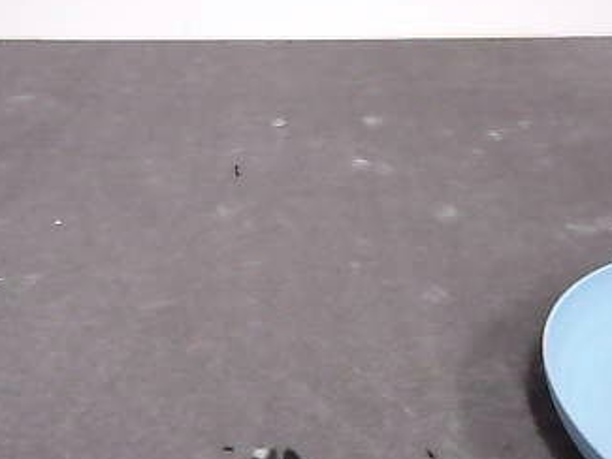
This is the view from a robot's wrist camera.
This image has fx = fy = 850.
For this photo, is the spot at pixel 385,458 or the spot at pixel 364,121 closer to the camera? Pretty sure it's the spot at pixel 385,458.
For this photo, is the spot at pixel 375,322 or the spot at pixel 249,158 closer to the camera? Pretty sure it's the spot at pixel 375,322.
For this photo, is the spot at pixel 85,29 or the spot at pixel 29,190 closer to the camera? Pretty sure it's the spot at pixel 29,190.
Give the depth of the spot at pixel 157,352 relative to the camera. Its depth is about 14.0 inches.
